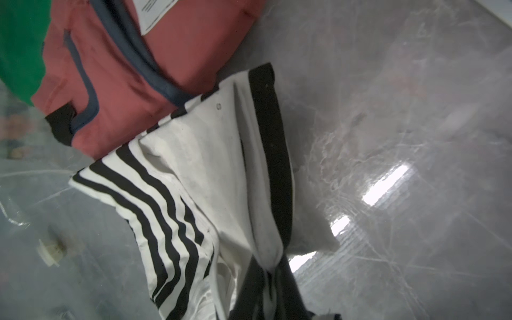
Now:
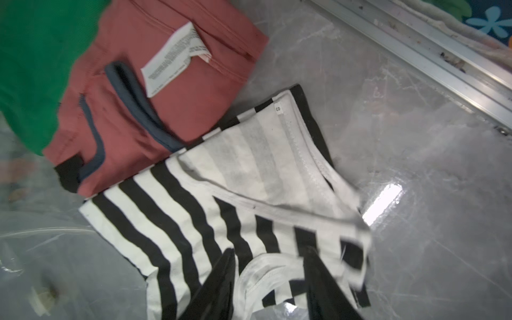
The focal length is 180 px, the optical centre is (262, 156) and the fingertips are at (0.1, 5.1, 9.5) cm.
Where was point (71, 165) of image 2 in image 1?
[62, 115]
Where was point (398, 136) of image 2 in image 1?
[441, 88]
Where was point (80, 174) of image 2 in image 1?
[73, 125]
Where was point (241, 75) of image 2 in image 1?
[253, 3]
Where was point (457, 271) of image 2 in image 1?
[486, 245]
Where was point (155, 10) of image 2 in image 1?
out of view
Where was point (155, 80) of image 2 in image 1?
[149, 12]
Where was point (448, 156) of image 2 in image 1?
[502, 113]
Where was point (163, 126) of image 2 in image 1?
[160, 70]
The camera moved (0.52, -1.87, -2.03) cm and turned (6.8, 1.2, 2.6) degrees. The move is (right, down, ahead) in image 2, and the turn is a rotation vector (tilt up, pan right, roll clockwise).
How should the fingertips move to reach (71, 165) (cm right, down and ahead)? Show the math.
In image 1: (62, 115)
Lens distortion: small, but non-square pixels can throw off triangulation
Depth by eye ≈ 21.7 cm
Right of the camera ≈ -23.2 cm
Down from the camera ≈ 1.1 cm
From the fingertips = (right, down, depth) - fingertips = (-23.2, 1.1, 21.7) - (0.1, 5.1, 9.5) = (-23.3, -4.0, 12.2) cm
Between the fingers? no
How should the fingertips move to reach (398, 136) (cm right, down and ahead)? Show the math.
In image 1: (441, 88)
Lens distortion: small
Without the rotation = (441, 88) rotated by (-6.8, -1.2, -2.6) degrees = (424, 105)
Parallax in y = 105 - 136 = -31 px
Pixels from centre = 105 - 156 = -51 px
Depth = (focal length * move down - pixels from centre * move ahead) / parallax = (180 * (-1.87) - (-51) * (-2.03)) / (-31) = (-336.6 - 103.53) / (-31) = -440.13 / (-31) = 14.2 cm
Right of the camera ≈ 10.7 cm
Down from the camera ≈ -1.4 cm
From the fingertips = (right, down, depth) - fingertips = (10.7, -1.4, 14.2) - (0.1, 5.1, 9.5) = (10.6, -6.5, 4.7) cm
Between the fingers? no
